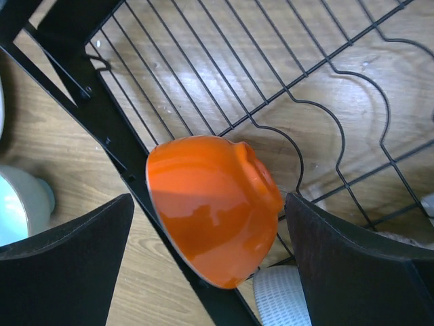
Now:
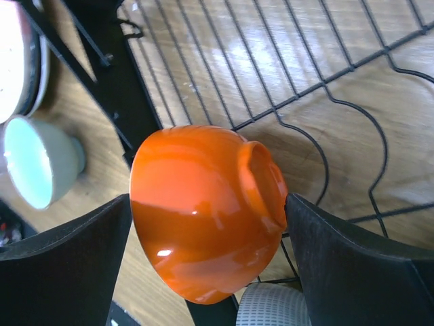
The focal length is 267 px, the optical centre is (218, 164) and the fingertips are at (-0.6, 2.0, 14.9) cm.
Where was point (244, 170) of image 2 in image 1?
[245, 163]
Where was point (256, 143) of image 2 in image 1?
[244, 143]
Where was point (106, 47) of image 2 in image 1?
[83, 81]
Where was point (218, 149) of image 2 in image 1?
[217, 152]
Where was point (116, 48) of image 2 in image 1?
[92, 81]
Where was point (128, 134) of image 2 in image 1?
[120, 156]
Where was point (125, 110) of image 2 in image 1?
[113, 135]
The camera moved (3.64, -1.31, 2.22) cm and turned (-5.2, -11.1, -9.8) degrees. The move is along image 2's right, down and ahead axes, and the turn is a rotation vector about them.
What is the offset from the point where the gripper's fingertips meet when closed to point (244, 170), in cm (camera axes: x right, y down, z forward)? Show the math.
In image 1: (245, 163)
Lens distortion: small
Corrected for the turn = (245, 163) rotated by (5.2, 11.1, 9.8) degrees = (301, 148)
Disparity in x = 301 - 244 = 57 px
Pixels from centre = 301 - 218 = 83 px
Depth = (focal length * move right - pixels from centre * move ahead) / disparity = (267 * 3.64 - 83 * 2.22) / 57 = (971.88 - 184.26) / 57 = 787.62 / 57 = 13.8 cm
Right of the camera = (x - centre x) * depth / focal length = (244 - 218) * 13.8 / 267 = 1.3 cm
Down from the camera = (y - centre y) * depth / focal length = (170 - 164) * 13.8 / 267 = 0.3 cm
Offset = (right, down, depth) - fingertips = (1.3, 0.3, 13.8) - (-0.6, 2.0, 14.9) = (1.9, -1.7, -1.1) cm
Would closing now pinch that exact spot? no
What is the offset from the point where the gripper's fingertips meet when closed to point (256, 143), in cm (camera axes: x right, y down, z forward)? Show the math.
In image 1: (244, 143)
Lens distortion: small
Corrected for the turn = (244, 143) rotated by (5.2, 11.1, 9.8) degrees = (304, 127)
Disparity in x = 304 - 256 = 48 px
Pixels from centre = 304 - 218 = 86 px
Depth = (focal length * move right - pixels from centre * move ahead) / disparity = (267 * 3.64 - 86 * 2.22) / 48 = (971.88 - 190.92) / 48 = 780.96 / 48 = 16.3 cm
Right of the camera = (x - centre x) * depth / focal length = (256 - 218) * 16.3 / 267 = 2.3 cm
Down from the camera = (y - centre y) * depth / focal length = (143 - 164) * 16.3 / 267 = -1.3 cm
Offset = (right, down, depth) - fingertips = (2.3, -1.3, 16.3) - (-0.6, 2.0, 14.9) = (2.9, -3.3, 1.4) cm
Would closing now pinch that exact spot? no
